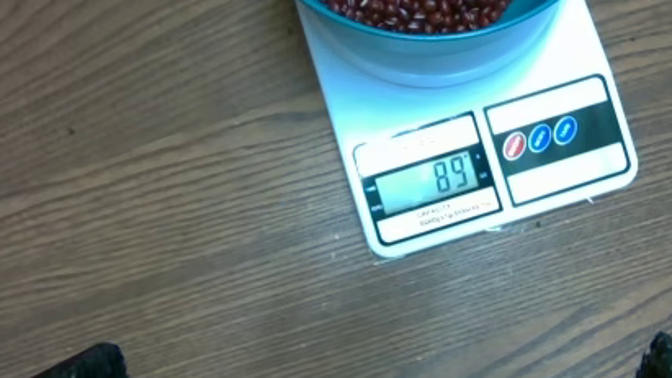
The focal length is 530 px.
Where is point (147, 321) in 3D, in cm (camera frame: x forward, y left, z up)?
(30.4, 10.3, -7.3)

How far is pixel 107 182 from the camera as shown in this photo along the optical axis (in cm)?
31.8

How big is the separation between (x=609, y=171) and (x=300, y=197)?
0.556 feet

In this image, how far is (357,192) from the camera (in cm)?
28.3

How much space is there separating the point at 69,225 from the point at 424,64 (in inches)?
8.60

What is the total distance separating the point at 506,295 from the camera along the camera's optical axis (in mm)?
283

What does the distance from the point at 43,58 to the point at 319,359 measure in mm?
240

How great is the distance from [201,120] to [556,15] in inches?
8.16

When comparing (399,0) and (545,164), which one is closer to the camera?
(399,0)

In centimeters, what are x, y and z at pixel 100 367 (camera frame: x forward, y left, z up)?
(9.2, 3.9, -2.9)

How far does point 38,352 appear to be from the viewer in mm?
309

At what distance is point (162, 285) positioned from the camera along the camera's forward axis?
1.004 feet

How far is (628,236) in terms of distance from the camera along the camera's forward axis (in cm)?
27.9

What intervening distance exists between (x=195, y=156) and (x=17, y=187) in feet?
0.343

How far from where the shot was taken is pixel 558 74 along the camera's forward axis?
27.3 centimetres

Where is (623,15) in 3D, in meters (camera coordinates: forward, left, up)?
(0.295, -0.169, 0.102)

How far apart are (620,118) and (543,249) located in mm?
82

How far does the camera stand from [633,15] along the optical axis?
0.294m

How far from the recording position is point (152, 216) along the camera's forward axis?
312mm

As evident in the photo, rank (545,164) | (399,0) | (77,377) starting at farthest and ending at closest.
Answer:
(545,164) > (399,0) > (77,377)

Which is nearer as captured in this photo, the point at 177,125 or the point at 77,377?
the point at 77,377

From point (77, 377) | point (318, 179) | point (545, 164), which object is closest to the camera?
point (77, 377)

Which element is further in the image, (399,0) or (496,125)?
(496,125)
